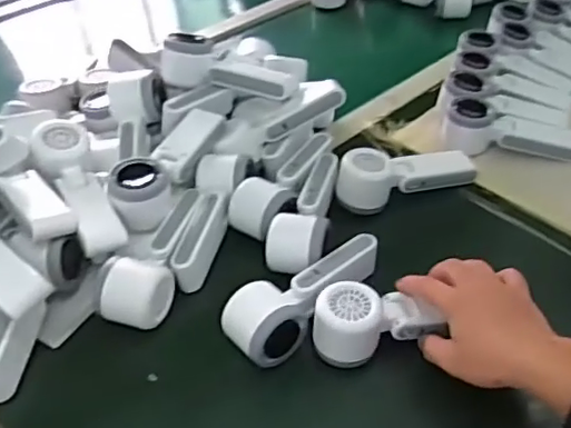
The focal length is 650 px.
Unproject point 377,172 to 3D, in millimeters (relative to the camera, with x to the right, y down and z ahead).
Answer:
(97, -43, 678)

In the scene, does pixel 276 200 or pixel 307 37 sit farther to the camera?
pixel 307 37

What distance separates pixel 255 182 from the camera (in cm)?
66.8

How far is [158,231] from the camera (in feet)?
2.10

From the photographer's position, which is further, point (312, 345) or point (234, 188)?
point (234, 188)

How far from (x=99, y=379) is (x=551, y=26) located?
784 mm

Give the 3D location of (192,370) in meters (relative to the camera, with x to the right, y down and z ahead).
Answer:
(-0.080, 0.136, 0.571)

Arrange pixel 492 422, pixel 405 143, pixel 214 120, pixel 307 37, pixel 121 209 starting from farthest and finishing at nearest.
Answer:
1. pixel 307 37
2. pixel 405 143
3. pixel 214 120
4. pixel 121 209
5. pixel 492 422

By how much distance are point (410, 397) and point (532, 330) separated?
113mm

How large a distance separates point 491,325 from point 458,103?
355mm

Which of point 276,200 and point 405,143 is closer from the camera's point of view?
point 276,200

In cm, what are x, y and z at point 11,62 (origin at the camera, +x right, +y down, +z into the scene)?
(-71.6, -39.7, 177.9)

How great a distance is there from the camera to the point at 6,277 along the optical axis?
0.57 meters

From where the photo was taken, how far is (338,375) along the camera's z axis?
1.816 feet

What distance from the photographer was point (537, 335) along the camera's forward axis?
48.5 centimetres

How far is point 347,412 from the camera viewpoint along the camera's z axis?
525 millimetres

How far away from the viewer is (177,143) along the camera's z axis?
2.301 ft

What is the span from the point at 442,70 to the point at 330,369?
1.592ft

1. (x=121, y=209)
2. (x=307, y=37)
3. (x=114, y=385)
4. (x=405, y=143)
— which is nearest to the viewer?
(x=114, y=385)

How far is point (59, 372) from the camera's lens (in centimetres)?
57.8

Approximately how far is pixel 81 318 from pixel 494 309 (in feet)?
1.21

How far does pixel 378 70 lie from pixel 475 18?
22.5 cm

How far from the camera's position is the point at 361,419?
1.706 ft
